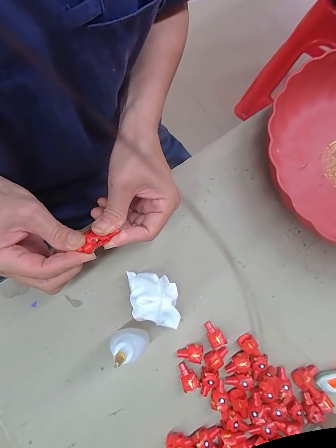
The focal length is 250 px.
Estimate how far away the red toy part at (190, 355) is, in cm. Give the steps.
Edge pixels: (176, 354), (203, 354)
Actual span ~ 2.7 cm
Span in the image = 203 - 176 = 27 px
Distance from the camera = focal length * actual span / span in the image = 250 * 2.7 / 27 = 25.0 cm
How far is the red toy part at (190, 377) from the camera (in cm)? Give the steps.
Edge pixels: (183, 361), (191, 392)
Actual span ~ 3.1 cm
Span in the image = sqrt((191 - 183)**2 + (392 - 361)**2) = 32 px
Distance from the camera = focal length * actual span / span in the image = 250 * 3.1 / 32 = 24.2 cm
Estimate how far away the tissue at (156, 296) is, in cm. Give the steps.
Edge pixels: (155, 273), (155, 324)
Actual span ~ 5.1 cm
Span in the image = 324 - 273 = 51 px
Distance from the camera = focal length * actual span / span in the image = 250 * 5.1 / 51 = 25.0 cm
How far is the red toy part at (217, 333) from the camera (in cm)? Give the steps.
Edge pixels: (209, 320), (220, 347)
Actual span ~ 3.0 cm
Span in the image = sqrt((220 - 209)**2 + (347 - 320)**2) = 29 px
Distance from the camera = focal length * actual span / span in the image = 250 * 3.0 / 29 = 25.9 cm
